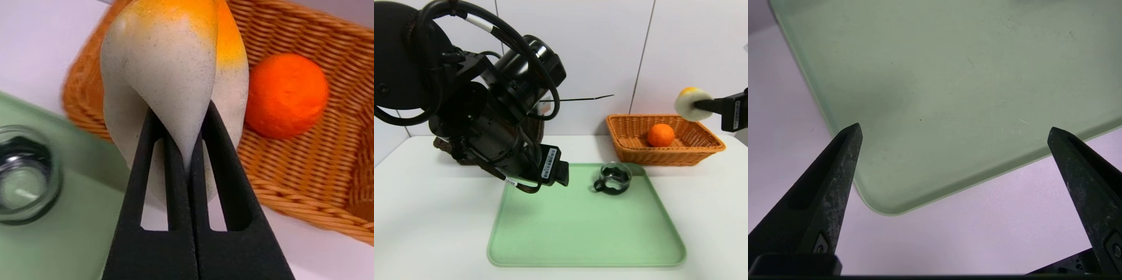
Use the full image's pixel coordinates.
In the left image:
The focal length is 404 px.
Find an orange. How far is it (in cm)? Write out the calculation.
Position in the image: (285, 95)
Endpoints: (282, 138), (293, 53)
Apparent size = √((293 - 282)² + (138 - 53)²) = 86 px
Physical size ≈ 7.5 cm
Depth = focal length · physical size / apparent size = 404 · 7.5 / 86 = 35.2 cm
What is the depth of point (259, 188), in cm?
28.2
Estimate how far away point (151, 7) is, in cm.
11.2
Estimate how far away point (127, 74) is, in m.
0.12
